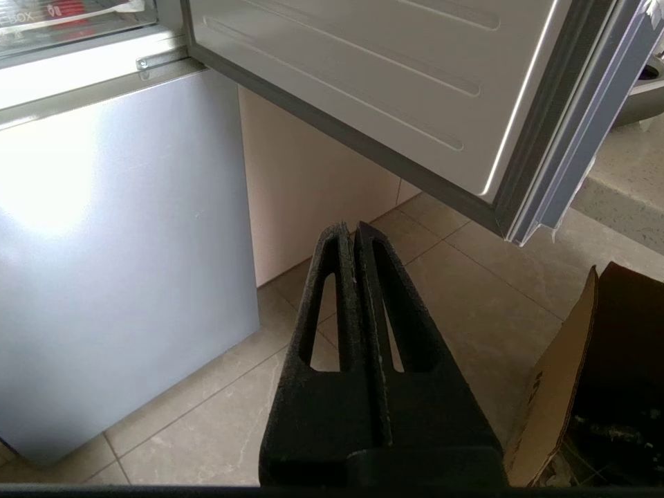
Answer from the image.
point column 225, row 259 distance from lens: 1.00m
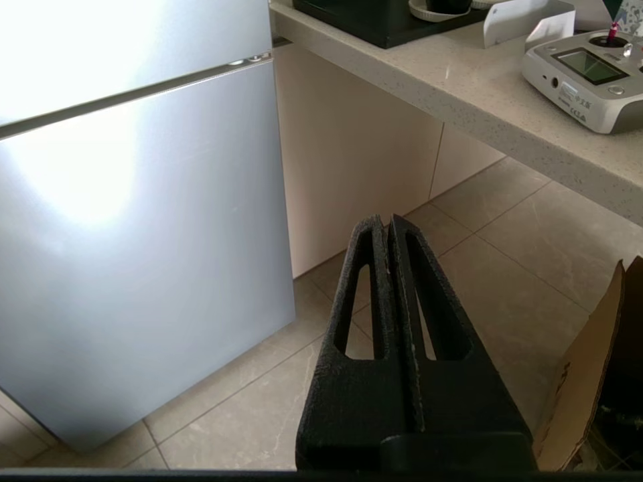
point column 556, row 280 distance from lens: 1.37m
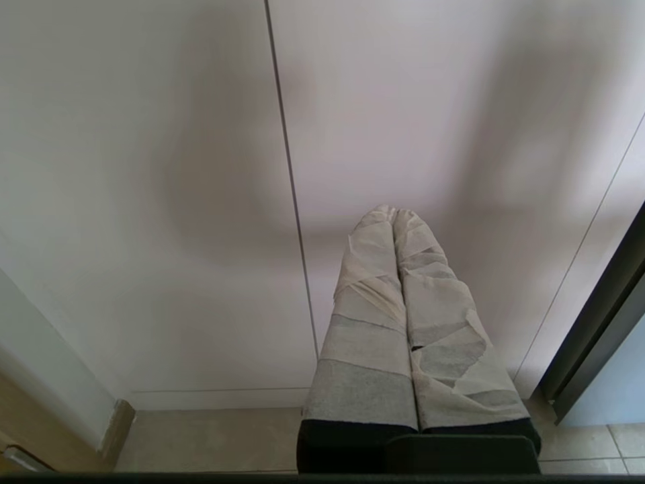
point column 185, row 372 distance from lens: 0.95m
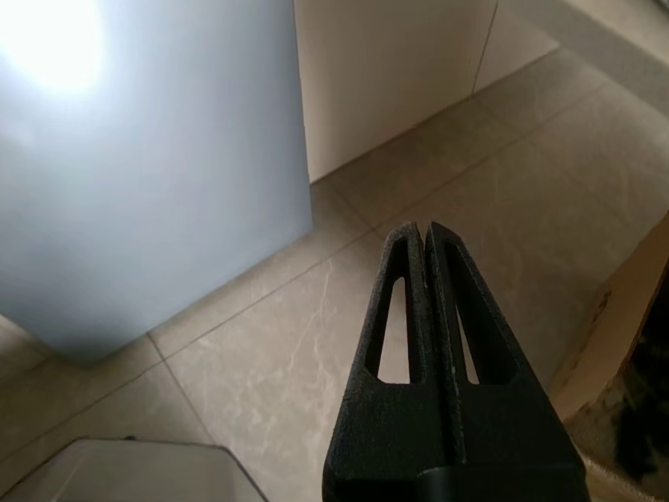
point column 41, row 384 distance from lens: 1.13m
